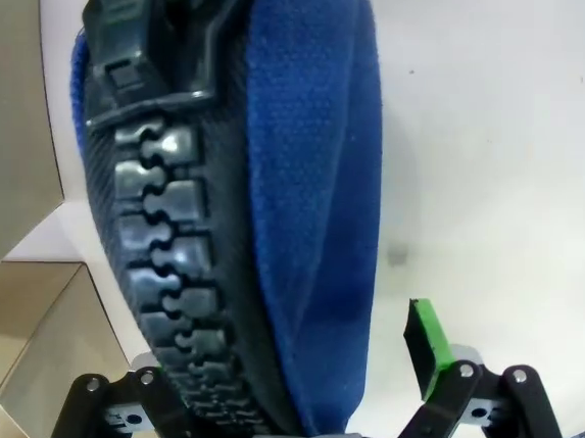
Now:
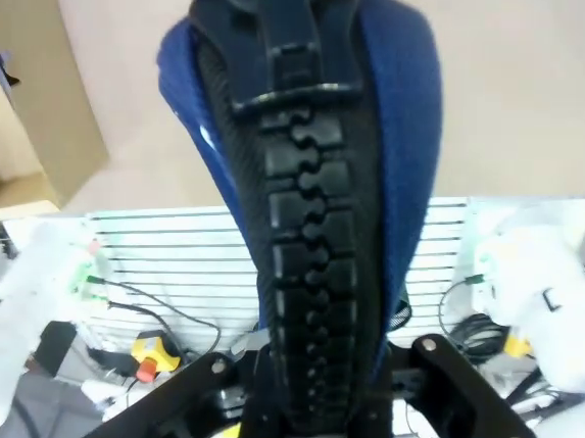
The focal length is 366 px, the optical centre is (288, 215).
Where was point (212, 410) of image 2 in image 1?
on the gripper
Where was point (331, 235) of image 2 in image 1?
moved
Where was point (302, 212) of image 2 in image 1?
moved
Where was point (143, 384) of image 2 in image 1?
out of view
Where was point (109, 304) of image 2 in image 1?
out of view
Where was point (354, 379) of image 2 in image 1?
on the gripper
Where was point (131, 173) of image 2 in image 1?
out of view
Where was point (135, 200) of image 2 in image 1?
out of view
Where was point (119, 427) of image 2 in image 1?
on the gripper
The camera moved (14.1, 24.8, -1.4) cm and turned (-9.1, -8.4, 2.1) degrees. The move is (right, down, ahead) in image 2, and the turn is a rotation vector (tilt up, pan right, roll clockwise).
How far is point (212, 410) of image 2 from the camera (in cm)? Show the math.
Same point in image 1: it moves with the camera, so can't triangulate
Depth by eye ≈ 9.3 cm
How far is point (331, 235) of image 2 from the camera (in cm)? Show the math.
Same point in image 1: it moved, so can't triangulate
Depth by eye ≈ 6.3 cm
